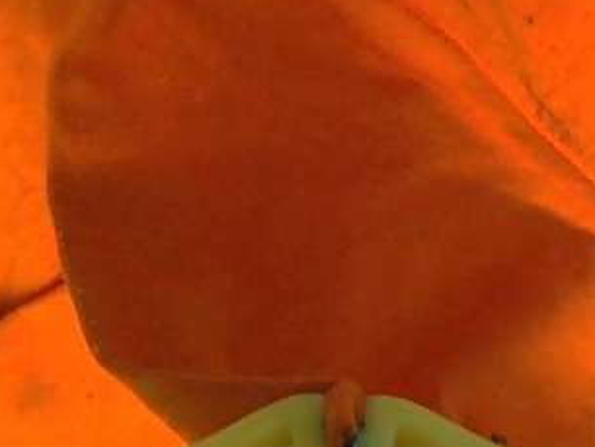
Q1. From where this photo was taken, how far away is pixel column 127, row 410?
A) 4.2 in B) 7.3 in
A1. B

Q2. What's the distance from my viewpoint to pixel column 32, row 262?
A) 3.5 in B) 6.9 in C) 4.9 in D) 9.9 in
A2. B

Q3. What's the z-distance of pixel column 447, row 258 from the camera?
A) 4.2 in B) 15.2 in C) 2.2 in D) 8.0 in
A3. D

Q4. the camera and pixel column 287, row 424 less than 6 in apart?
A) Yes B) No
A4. A

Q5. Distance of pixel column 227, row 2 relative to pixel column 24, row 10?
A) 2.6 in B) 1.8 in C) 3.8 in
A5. B

